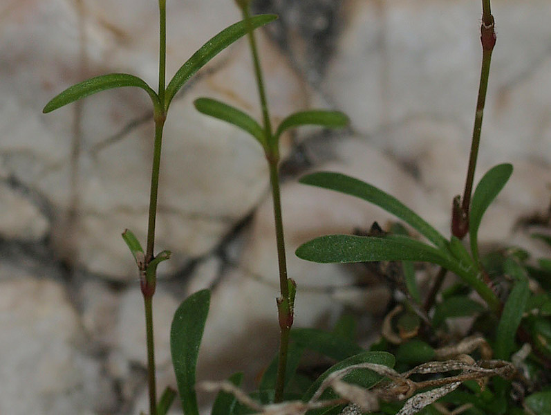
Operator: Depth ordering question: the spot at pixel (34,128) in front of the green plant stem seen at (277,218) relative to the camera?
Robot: No
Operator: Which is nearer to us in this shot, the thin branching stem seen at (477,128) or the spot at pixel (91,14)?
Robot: The thin branching stem seen at (477,128)
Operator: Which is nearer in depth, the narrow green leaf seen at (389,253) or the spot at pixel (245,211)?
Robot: The narrow green leaf seen at (389,253)
